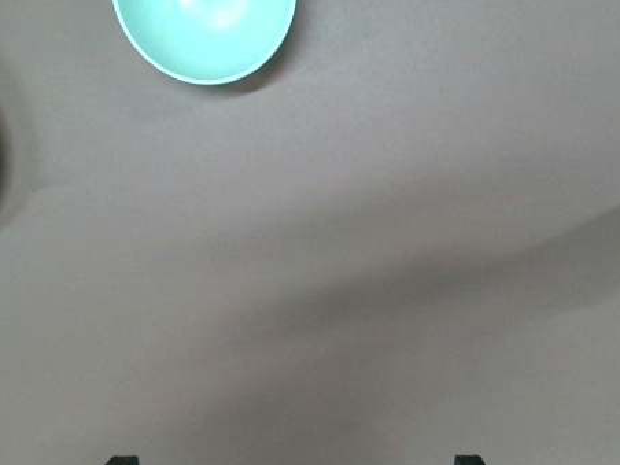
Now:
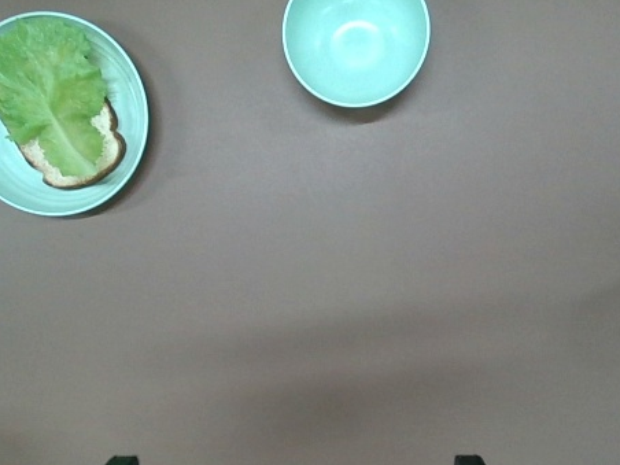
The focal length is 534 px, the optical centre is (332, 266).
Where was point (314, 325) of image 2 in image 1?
[233, 330]
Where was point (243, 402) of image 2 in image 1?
[173, 419]
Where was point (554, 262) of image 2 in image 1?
[491, 223]
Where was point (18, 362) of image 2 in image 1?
out of view
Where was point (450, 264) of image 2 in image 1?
[373, 241]
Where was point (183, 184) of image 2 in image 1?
[50, 196]
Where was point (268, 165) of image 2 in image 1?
[143, 159]
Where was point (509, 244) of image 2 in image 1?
[437, 210]
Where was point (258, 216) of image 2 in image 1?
[145, 219]
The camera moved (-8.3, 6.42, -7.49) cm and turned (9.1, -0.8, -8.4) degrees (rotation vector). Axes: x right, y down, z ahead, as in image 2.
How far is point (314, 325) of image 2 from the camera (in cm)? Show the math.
In image 1: (233, 330)
Lens distortion: small
Corrected for the turn = (233, 330) rotated by (-9.1, 0.8, 8.4) degrees = (223, 403)
Parallax in x = 223 - 314 = -91 px
Pixels from centre = 223 - 332 = -109 px
Depth = (focal length * move right - pixels from centre * move ahead) / parallax = (534 * (-8.3) - (-109) * (-7.49)) / (-91) = (-4432.2 - 816.41) / (-91) = -5248.61 / (-91) = 57.7 cm
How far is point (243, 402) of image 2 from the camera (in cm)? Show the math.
In image 1: (173, 419)
Lens distortion: small
Corrected for the turn = (173, 419) rotated by (-9.1, 0.8, 8.4) degrees = (144, 488)
Parallax in x = 144 - 243 = -99 px
Pixels from centre = 144 - 332 = -188 px
Depth = (focal length * move right - pixels from centre * move ahead) / parallax = (534 * (-8.3) - (-188) * (-7.49)) / (-99) = (-4432.2 - 1408.12) / (-99) = -5840.32 / (-99) = 59.0 cm
